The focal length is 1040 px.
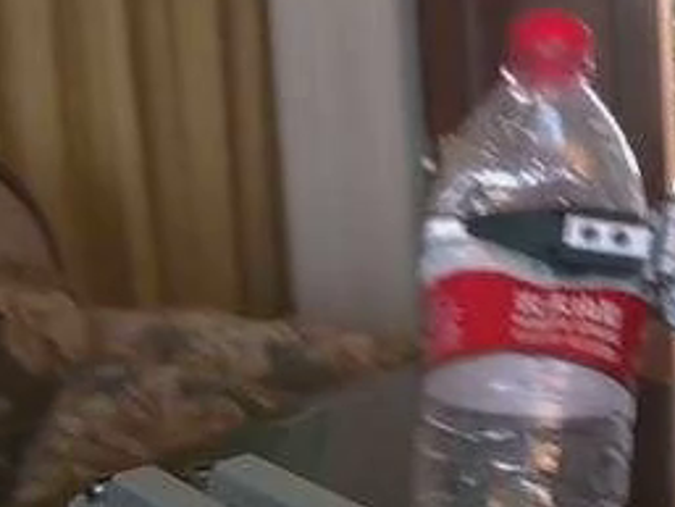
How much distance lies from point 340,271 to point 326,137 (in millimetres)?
332

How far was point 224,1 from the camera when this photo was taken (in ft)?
10.053

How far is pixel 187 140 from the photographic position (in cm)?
302.2

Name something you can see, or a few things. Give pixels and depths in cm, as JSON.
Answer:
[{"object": "bottle", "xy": [526, 308], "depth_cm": 35.4}]

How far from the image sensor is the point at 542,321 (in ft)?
1.156

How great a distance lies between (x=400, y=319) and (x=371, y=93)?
0.537 metres

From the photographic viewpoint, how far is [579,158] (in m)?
0.370

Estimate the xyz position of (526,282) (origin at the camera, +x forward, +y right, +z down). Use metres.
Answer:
(0.355, 0.066, 0.010)

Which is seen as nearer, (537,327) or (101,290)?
(537,327)

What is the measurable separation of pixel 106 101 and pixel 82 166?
0.180 meters

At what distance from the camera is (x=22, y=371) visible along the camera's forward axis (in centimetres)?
172.1

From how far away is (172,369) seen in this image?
1495 millimetres

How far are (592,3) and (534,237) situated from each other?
93.08 inches

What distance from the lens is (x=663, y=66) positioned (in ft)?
8.882

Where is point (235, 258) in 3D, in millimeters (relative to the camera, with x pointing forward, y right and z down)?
(3120, -285, 11)

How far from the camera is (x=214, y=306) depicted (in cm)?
305.7
